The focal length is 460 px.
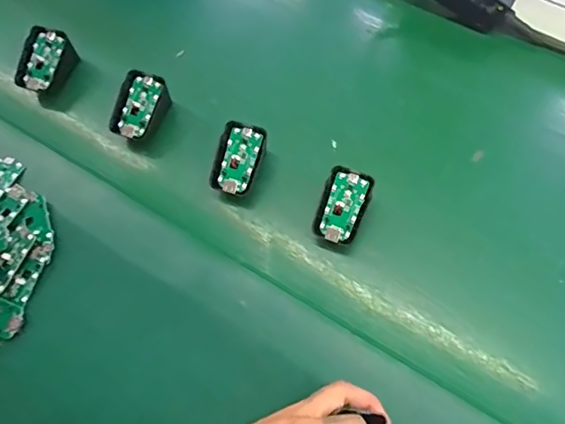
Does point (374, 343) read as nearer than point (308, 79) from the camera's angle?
Yes

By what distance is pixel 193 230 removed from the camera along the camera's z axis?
1.521 feet

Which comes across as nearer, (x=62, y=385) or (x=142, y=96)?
(x=62, y=385)

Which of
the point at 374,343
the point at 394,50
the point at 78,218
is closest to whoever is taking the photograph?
the point at 374,343

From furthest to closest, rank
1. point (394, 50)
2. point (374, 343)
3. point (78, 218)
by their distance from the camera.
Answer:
point (394, 50)
point (78, 218)
point (374, 343)

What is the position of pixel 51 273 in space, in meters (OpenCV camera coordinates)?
(-0.211, 0.057, 0.458)

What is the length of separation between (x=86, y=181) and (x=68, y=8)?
0.27 m

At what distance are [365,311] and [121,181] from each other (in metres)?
0.28

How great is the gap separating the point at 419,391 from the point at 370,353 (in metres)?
0.05

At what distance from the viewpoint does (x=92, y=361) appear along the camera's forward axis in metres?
0.43

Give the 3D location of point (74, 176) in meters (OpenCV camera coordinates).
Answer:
(-0.209, -0.036, 0.498)

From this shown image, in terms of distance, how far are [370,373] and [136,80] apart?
0.37 meters

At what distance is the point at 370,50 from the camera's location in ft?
1.91

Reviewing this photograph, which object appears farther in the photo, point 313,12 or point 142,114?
point 313,12

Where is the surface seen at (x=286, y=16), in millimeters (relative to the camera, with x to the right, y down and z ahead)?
(6, -253, 598)

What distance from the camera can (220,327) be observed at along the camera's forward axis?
16.78 inches

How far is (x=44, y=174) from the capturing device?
0.51 meters

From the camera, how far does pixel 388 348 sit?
0.41 m

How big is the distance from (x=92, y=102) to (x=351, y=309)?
1.261 feet

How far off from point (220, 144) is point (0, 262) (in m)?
0.23

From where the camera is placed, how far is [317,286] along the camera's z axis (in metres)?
0.43

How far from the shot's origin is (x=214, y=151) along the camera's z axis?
46.7 cm

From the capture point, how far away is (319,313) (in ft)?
1.38
